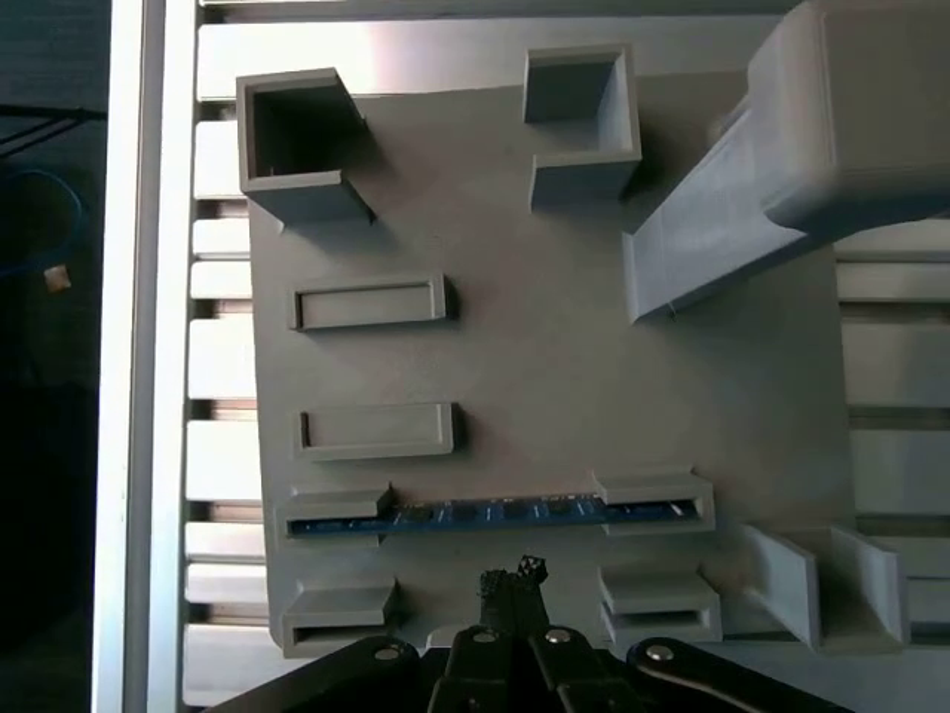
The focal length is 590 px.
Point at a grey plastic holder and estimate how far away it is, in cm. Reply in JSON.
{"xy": [833, 585], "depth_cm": 19.2}
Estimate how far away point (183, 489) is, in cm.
22.9
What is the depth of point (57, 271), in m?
1.080
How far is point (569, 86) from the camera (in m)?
0.194
